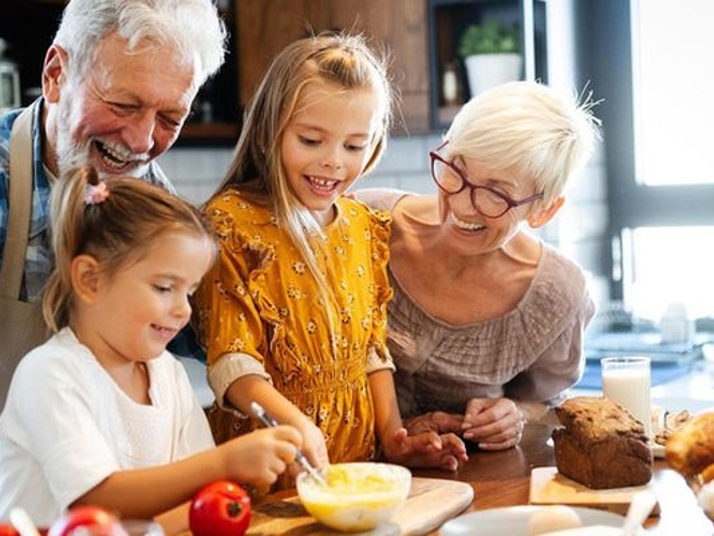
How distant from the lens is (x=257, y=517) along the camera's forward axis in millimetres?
1784

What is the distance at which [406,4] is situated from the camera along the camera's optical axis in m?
4.42

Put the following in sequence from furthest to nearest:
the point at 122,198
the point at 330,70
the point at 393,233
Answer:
the point at 393,233 > the point at 330,70 > the point at 122,198

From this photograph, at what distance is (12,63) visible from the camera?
3.76 meters

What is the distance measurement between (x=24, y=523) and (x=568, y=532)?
654 millimetres

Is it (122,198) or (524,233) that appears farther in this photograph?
(524,233)

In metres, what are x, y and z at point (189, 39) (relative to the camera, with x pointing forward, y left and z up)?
(1.96, 0.26, 0.36)

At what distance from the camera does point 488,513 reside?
170cm

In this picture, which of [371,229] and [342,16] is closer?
[371,229]

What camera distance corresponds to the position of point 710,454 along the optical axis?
163 cm

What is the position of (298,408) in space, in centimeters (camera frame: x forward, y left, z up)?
(215, 10, -24)

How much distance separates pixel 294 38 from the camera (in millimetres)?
4487

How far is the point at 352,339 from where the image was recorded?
227cm

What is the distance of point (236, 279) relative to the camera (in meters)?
2.08

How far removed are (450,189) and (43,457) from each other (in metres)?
1.05

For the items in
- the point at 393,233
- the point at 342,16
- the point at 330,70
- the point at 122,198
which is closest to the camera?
the point at 122,198

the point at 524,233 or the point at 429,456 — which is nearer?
the point at 429,456

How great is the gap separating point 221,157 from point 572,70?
62.6 inches

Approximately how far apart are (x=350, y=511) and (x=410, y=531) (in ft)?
0.35

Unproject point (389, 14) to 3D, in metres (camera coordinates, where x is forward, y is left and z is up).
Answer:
(4.42, -0.11, 0.89)

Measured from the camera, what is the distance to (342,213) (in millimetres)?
2379

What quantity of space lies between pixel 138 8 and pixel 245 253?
1.49 ft

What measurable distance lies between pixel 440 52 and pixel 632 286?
1.52 metres
